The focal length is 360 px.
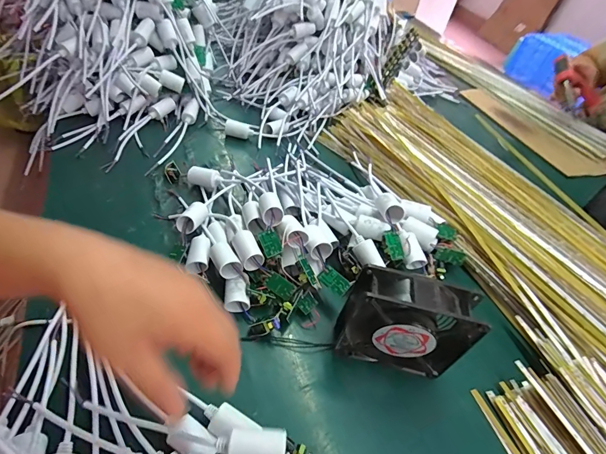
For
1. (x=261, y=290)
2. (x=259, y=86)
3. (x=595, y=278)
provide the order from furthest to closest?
(x=259, y=86) > (x=595, y=278) > (x=261, y=290)

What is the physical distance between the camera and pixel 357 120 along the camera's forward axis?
0.745m

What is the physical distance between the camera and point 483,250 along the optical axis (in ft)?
1.760

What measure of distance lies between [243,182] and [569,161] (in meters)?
0.771

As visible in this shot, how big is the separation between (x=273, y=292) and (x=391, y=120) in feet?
1.577

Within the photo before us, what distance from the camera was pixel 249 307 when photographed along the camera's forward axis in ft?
1.391

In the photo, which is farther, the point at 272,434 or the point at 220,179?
the point at 220,179

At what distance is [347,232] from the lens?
50.5cm

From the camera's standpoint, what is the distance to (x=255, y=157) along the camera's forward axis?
67.1cm

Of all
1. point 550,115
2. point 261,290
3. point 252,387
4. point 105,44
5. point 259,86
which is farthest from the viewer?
point 550,115

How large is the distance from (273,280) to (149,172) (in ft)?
0.972

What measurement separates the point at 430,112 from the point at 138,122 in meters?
0.602

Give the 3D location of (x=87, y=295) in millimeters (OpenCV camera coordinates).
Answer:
(-129, 41, 208)

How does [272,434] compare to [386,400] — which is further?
[386,400]

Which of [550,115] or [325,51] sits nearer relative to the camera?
[325,51]

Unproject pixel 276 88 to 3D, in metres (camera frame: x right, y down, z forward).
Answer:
(-0.058, -0.295, 0.776)

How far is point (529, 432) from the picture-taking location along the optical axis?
391 mm

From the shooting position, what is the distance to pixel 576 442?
0.382 metres

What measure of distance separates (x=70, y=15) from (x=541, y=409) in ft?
2.958

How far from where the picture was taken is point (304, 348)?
16.46 inches

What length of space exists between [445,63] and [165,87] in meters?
0.840

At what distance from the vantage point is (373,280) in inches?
14.32

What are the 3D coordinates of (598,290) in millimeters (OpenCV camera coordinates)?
(375, 81, 496)
